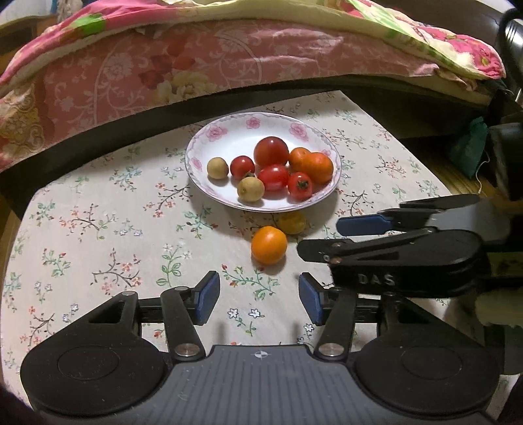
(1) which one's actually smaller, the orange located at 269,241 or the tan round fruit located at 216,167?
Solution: The tan round fruit
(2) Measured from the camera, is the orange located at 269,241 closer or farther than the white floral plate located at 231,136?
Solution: Closer
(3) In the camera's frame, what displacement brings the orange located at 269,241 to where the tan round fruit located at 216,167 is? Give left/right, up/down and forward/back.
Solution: 57 mm left / 77 mm up / 48 mm forward
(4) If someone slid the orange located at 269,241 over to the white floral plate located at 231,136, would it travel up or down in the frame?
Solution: Up
